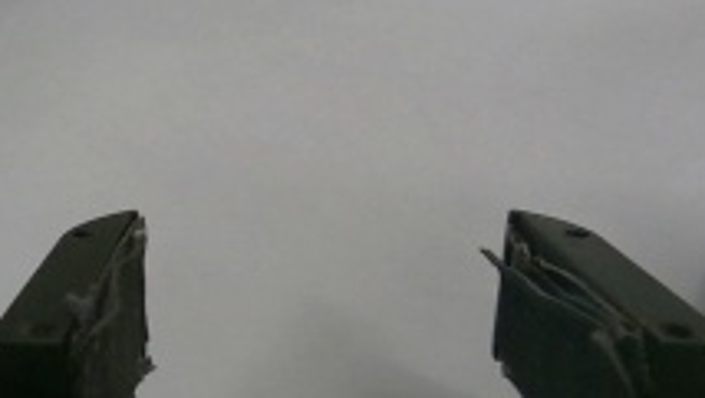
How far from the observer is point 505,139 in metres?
0.172

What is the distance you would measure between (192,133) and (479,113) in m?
0.071

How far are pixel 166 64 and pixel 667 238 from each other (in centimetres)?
13.4

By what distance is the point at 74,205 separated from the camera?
163 millimetres

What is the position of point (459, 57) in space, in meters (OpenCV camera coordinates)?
(0.027, -0.037, 0.196)

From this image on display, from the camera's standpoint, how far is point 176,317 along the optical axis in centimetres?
14.0

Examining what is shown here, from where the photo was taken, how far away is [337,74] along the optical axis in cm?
19.3

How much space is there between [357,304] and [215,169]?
0.052 m

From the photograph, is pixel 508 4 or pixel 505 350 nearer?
pixel 505 350

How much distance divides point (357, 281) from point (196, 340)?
0.034 m

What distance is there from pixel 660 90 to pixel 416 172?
6.4 cm

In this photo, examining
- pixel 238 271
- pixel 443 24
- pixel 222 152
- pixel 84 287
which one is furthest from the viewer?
pixel 443 24

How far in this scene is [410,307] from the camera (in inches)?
5.52

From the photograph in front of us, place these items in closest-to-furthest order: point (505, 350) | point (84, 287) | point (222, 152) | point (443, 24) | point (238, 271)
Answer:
point (84, 287), point (505, 350), point (238, 271), point (222, 152), point (443, 24)

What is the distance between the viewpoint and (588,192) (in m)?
0.159

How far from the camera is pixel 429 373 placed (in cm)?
13.0

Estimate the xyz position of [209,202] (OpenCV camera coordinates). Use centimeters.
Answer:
(-3.3, 0.1, 16.2)

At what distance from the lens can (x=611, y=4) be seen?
208 mm

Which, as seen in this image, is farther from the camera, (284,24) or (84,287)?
(284,24)

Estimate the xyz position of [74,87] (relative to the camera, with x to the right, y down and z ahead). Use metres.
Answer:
(-0.079, -0.032, 0.196)

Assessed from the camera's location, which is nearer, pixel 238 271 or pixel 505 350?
pixel 505 350

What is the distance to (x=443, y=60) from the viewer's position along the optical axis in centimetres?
19.5

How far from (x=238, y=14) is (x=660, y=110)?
0.119 metres
